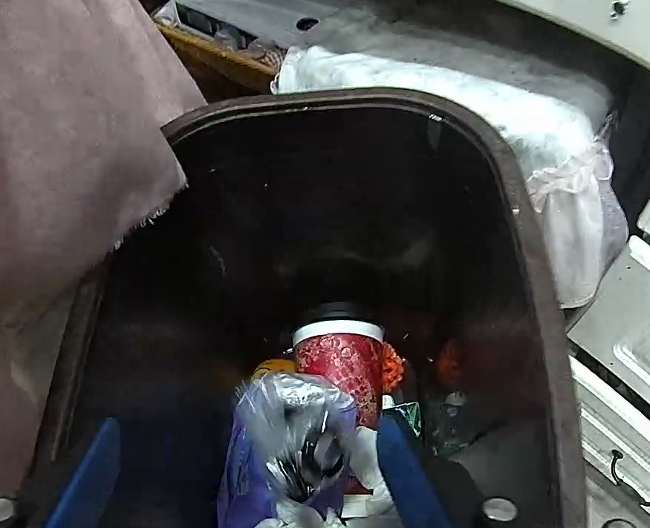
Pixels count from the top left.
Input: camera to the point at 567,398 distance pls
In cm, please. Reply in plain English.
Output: Depth: 15 centimeters.
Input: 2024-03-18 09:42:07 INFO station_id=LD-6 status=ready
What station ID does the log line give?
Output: The station ID is LD-6.
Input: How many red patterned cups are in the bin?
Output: There is one red patterned cup in the bin.
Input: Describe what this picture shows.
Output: A gripper with blue-edged fingers reaches into a dark bin holding a red patterned cup, a purple item, clear plastic wrapping and other bits of rubbish, with cloth and wrapped bundles around it.
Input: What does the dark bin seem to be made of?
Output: Hard plastic
